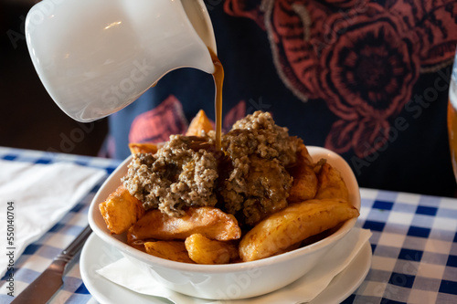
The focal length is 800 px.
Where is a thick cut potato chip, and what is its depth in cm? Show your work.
Location: (293, 226)
Endpoints: (239, 249), (348, 204)
Apparent size = √((348 − 239)² + (249 − 204)²) = 118 px
Real size ≈ 6.7 cm
Distance from the camera = focal length × real size / apparent size = 800 × 6.7 / 118 = 45.4 cm
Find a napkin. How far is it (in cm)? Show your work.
Location: (280, 296)
Endpoints: (104, 277), (367, 241)
Apparent size = √((367 − 104)² + (277 − 241)²) = 265 px
Real size ≈ 16.5 cm
Distance from the camera = focal length × real size / apparent size = 800 × 16.5 / 265 = 49.8 cm
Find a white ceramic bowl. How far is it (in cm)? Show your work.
Location: (229, 272)
Endpoints: (98, 235), (352, 226)
Apparent size = √((352 − 98)² + (235 − 226)²) = 254 px
Real size ≈ 14.5 cm
Distance from the camera = focal length × real size / apparent size = 800 × 14.5 / 254 = 45.7 cm
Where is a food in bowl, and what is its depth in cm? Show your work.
Location: (213, 255)
Endpoints: (103, 240), (356, 218)
Apparent size = √((356 − 103)² + (240 − 218)²) = 254 px
Real size ≈ 14.6 cm
Distance from the camera = focal length × real size / apparent size = 800 × 14.6 / 254 = 46.0 cm
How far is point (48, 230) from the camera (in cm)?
58.2
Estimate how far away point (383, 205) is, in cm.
60.6
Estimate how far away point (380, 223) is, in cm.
58.1
